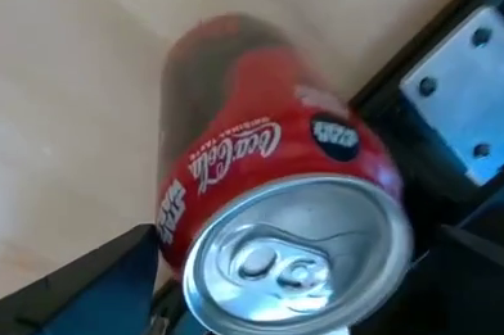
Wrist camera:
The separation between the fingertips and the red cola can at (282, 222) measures 0.022 m.
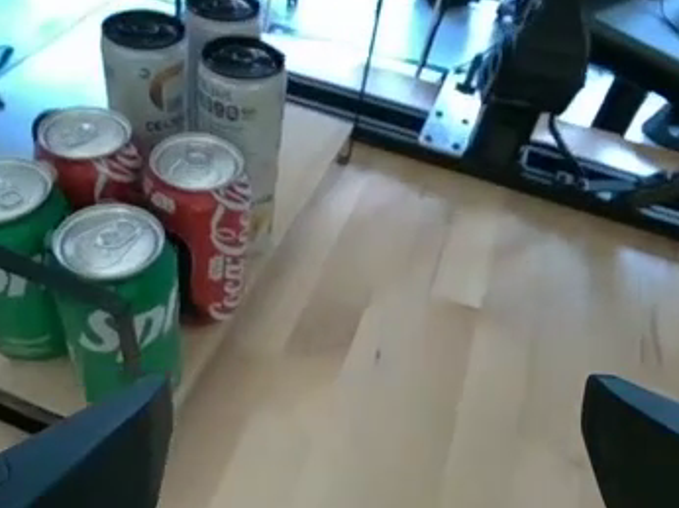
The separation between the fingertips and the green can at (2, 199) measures 0.289 m.
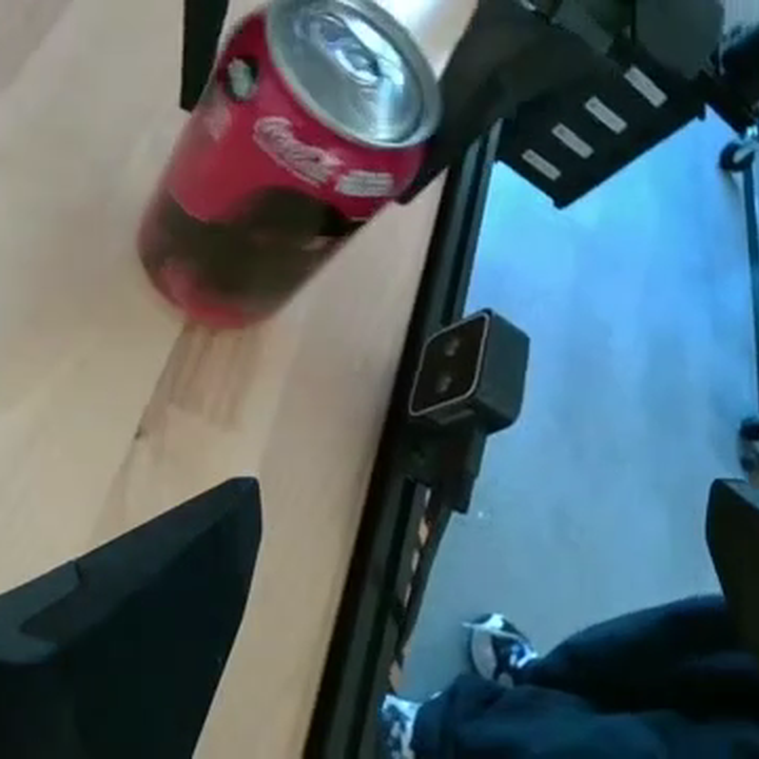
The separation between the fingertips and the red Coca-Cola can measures 0.118 m.
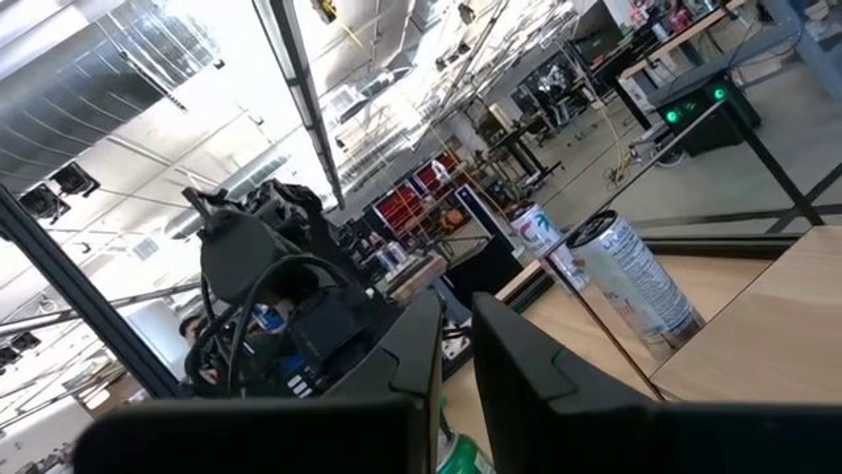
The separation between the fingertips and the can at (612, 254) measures 0.307 m.
